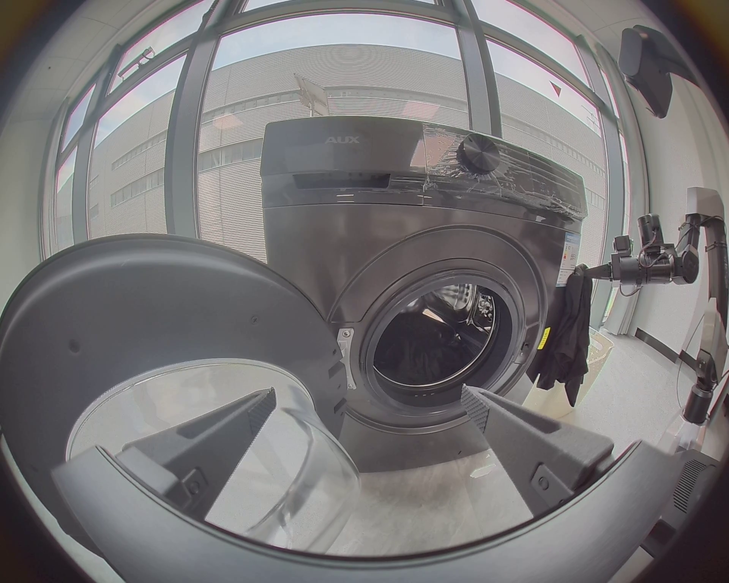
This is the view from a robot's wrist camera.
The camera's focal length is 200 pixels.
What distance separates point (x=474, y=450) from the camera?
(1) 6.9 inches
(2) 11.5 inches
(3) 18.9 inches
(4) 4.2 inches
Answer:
(3) 18.9 inches
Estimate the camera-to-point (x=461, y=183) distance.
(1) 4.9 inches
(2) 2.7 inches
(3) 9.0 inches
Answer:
(3) 9.0 inches
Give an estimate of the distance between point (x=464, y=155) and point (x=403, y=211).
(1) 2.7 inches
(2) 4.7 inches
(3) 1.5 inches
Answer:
(2) 4.7 inches
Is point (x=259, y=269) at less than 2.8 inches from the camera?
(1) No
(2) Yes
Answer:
(1) No
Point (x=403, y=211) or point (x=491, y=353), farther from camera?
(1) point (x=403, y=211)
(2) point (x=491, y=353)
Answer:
(2) point (x=491, y=353)
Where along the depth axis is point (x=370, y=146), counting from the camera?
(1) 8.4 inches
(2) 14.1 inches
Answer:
(1) 8.4 inches
